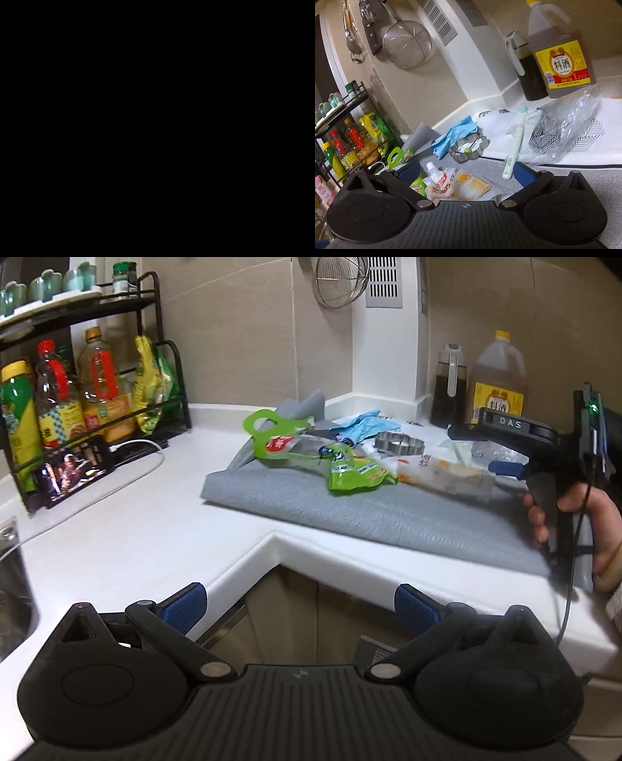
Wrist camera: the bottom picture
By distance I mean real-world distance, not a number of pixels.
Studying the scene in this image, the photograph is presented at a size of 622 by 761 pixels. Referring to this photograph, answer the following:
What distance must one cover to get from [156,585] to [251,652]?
15.9cm

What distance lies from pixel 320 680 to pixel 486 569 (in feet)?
0.75

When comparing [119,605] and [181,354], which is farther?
[181,354]

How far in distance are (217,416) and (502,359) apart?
0.62 metres

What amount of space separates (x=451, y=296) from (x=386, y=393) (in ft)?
1.06

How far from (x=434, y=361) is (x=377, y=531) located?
57.9 cm

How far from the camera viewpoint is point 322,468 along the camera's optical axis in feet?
1.10

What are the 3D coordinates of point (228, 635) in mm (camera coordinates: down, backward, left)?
(121, -272, 76)

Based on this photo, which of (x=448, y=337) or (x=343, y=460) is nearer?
(x=343, y=460)

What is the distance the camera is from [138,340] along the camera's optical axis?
40.5cm

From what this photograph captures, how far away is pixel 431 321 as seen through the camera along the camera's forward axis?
0.54m

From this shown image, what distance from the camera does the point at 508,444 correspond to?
22.1 centimetres

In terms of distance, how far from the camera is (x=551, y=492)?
20.0cm

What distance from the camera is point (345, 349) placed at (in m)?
0.53

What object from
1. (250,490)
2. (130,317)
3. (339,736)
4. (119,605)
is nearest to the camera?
(339,736)

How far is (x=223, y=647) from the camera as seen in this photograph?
26.8 centimetres

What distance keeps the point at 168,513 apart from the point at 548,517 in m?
0.41

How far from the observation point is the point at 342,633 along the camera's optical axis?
34.2 cm

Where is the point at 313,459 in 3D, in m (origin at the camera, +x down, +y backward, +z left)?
(-0.066, -0.335, -0.011)

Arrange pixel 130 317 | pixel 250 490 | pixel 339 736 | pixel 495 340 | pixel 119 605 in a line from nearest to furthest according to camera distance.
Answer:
pixel 339 736 → pixel 119 605 → pixel 250 490 → pixel 495 340 → pixel 130 317

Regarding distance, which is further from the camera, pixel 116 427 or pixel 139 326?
pixel 139 326

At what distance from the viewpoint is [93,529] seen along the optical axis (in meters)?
0.30

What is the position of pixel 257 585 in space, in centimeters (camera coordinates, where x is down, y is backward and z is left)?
(7.4, -29.5, 4.9)
